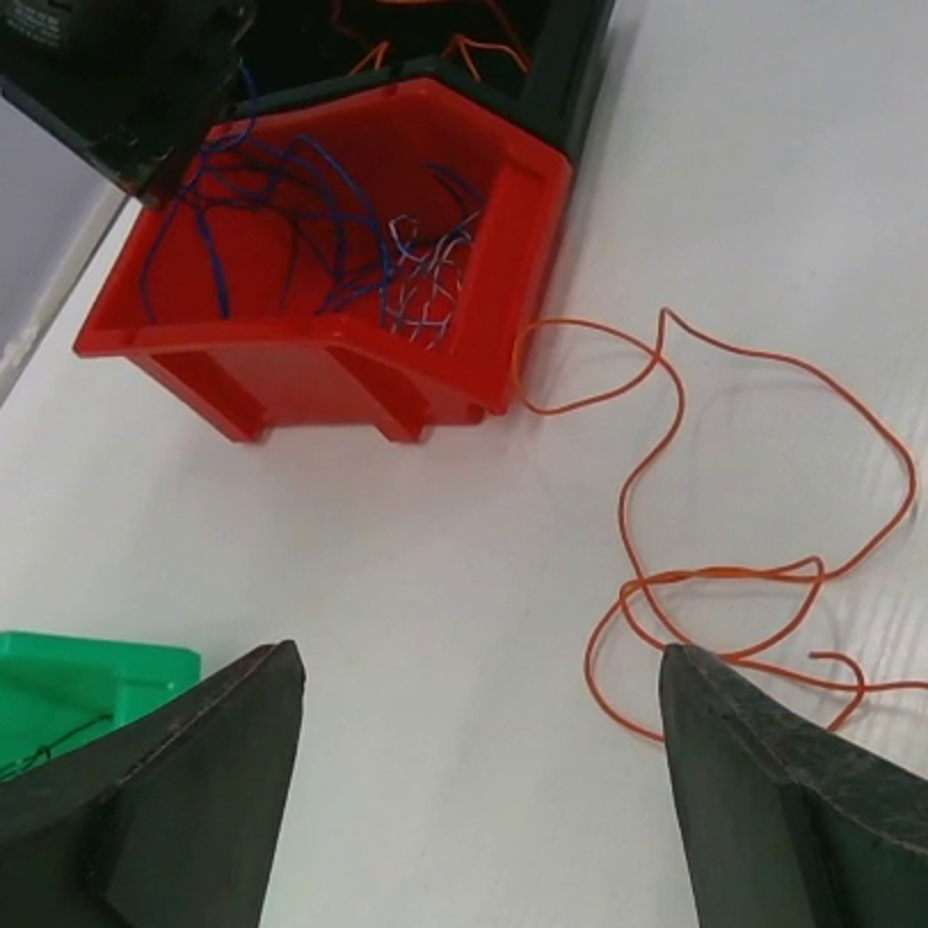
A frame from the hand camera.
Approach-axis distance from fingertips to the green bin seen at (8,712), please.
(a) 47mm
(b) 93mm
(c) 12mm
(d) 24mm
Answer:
b
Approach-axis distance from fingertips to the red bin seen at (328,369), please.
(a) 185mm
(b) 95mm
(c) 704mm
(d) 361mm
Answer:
a
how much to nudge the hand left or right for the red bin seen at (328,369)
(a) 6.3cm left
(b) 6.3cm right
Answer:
a
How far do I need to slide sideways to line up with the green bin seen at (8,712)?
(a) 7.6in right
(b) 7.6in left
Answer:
b
